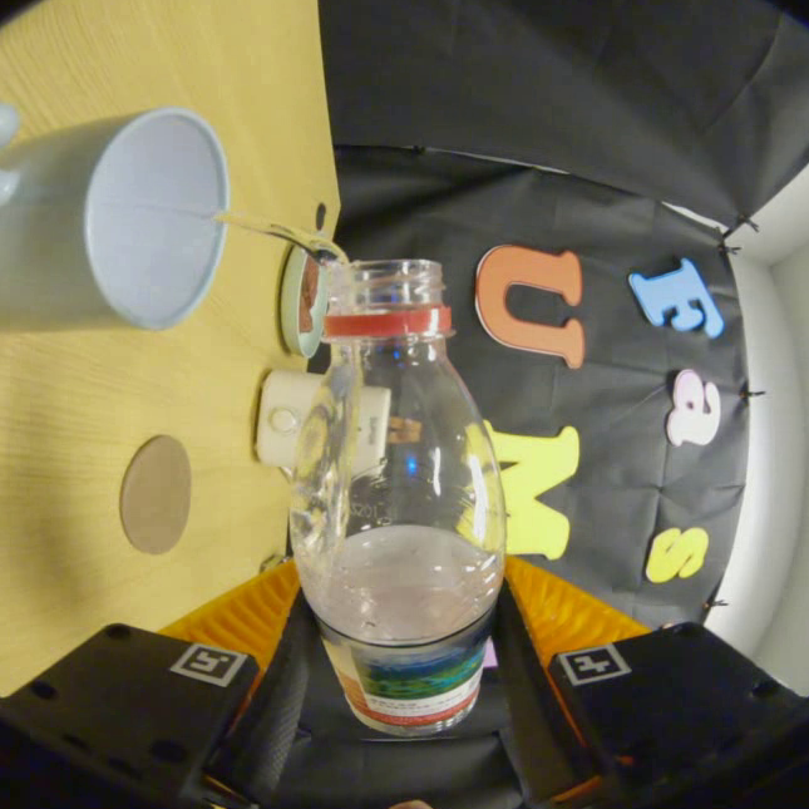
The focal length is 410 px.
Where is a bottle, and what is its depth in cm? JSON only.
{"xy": [399, 487], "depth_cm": 9.4}
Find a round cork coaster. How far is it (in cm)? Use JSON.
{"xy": [154, 497], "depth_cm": 29.1}
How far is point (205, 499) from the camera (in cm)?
39.4
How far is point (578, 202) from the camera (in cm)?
98.0
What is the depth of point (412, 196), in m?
0.902
